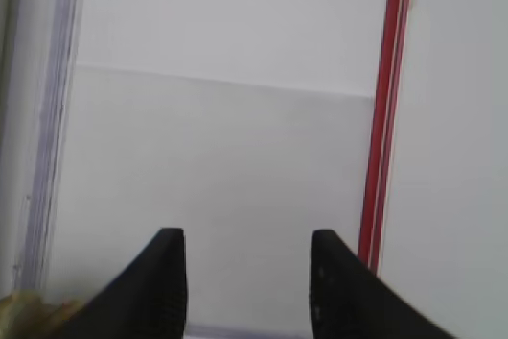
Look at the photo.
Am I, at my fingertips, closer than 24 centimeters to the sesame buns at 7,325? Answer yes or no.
yes
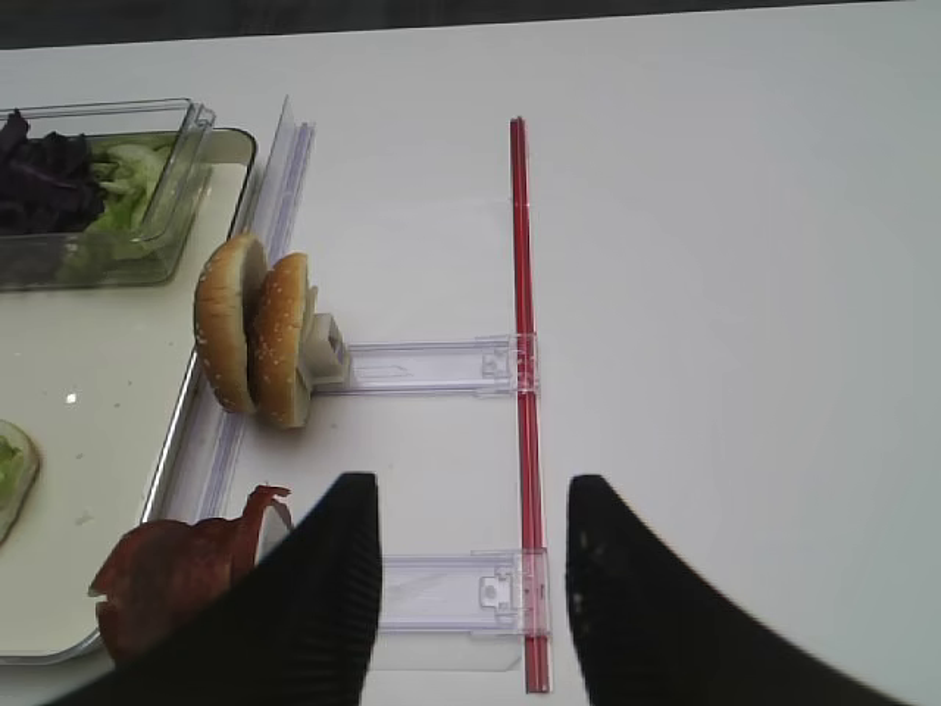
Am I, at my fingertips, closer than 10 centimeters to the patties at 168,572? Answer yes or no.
no
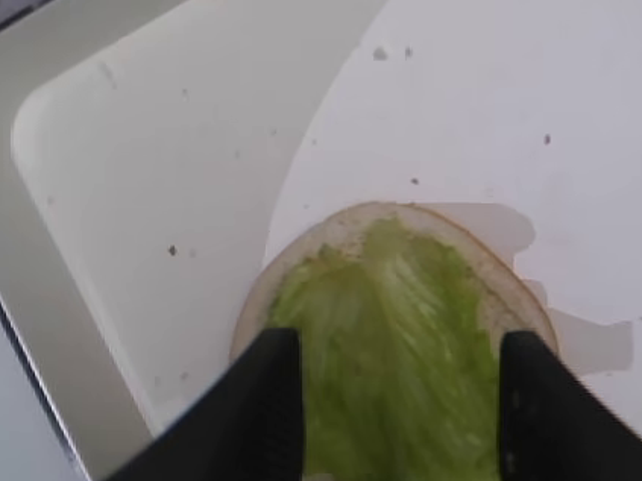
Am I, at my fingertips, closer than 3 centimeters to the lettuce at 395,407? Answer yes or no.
no
